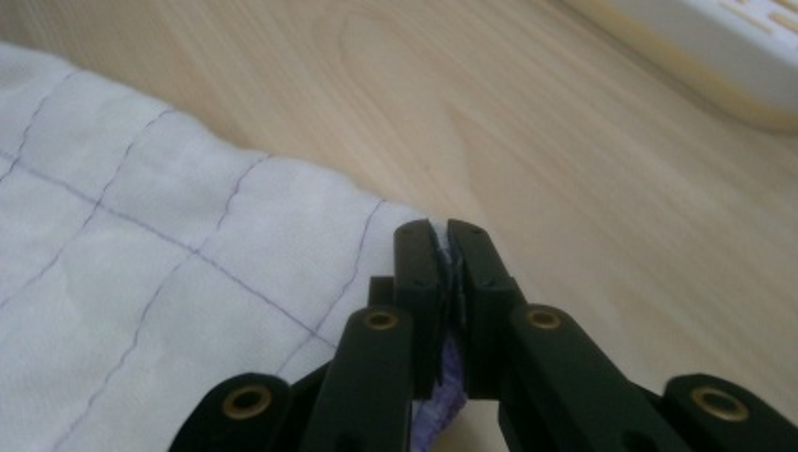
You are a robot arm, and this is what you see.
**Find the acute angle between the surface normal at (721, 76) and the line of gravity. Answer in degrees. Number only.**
86

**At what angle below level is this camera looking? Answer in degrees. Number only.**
65

